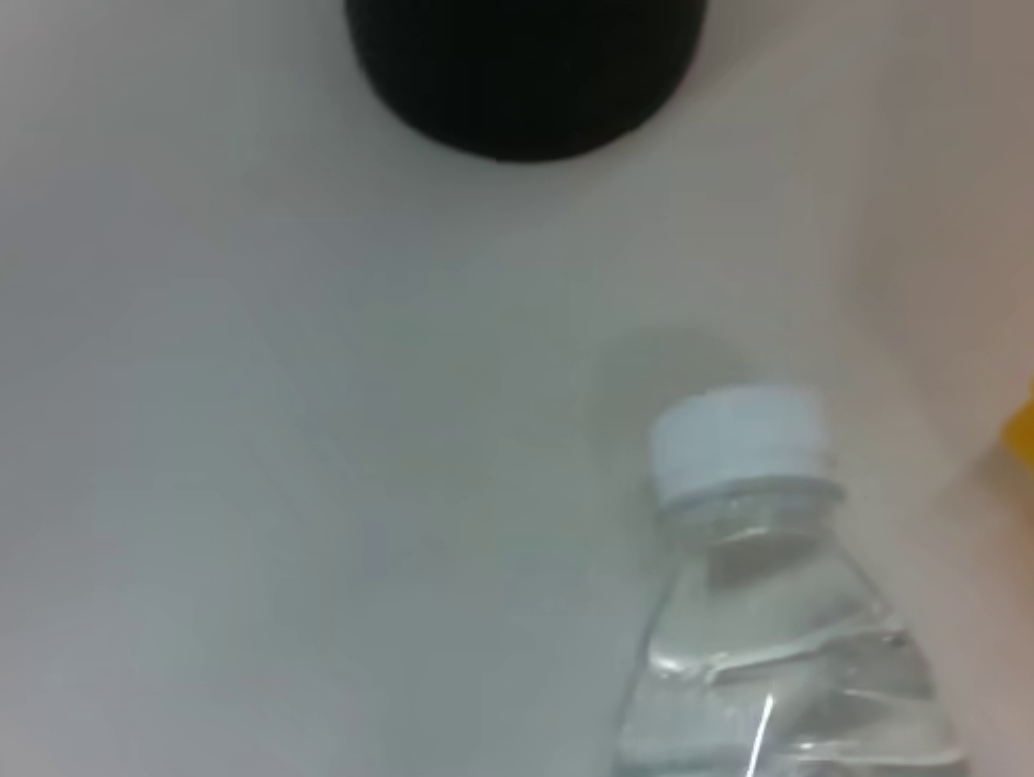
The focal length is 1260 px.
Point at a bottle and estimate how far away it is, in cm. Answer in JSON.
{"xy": [503, 78], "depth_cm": 24.6}
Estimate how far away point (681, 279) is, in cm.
26.4
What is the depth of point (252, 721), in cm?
24.2
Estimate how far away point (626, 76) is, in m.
0.25
